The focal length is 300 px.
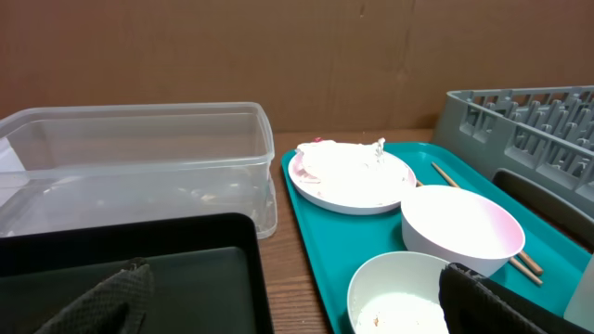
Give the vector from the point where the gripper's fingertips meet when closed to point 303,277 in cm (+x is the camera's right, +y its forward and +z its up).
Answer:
(0.7, 20.7, -7.6)

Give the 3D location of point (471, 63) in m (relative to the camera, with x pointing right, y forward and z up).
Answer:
(0.358, 0.619, 0.217)

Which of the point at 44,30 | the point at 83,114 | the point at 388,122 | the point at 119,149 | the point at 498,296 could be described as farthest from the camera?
the point at 388,122

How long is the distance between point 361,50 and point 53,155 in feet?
1.745

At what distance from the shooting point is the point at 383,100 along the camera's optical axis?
63.2cm

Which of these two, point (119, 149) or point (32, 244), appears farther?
point (119, 149)

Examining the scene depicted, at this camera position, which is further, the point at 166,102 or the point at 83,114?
the point at 166,102

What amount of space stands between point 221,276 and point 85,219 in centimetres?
14.5

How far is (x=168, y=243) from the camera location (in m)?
0.314

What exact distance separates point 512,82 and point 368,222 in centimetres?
54.1

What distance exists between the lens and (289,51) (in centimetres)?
55.3

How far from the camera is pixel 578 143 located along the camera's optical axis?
55.7 cm

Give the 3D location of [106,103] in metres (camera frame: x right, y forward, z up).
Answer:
(-0.359, 0.560, 0.121)

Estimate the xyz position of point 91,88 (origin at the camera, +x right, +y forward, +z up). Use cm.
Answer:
(-37.5, 54.2, 14.5)

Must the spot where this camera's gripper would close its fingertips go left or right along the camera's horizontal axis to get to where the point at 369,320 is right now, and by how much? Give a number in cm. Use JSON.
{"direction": "right", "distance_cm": 6.1}

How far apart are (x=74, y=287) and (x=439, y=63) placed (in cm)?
67.9

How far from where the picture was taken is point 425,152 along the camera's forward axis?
55.7cm

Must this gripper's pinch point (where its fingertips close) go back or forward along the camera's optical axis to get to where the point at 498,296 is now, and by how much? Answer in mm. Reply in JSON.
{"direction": "back", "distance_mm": 25}

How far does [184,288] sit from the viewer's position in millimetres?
283

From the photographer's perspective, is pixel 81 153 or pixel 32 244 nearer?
pixel 32 244

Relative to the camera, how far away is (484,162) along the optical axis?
1.616ft

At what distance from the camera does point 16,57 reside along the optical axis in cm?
50.4

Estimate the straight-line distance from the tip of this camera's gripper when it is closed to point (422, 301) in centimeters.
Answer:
22.5

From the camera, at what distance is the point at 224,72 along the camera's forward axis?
0.557 m

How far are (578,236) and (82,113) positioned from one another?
664mm

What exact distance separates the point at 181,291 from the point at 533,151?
485mm

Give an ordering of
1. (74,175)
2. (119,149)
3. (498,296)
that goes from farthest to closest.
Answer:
(119,149) → (74,175) → (498,296)
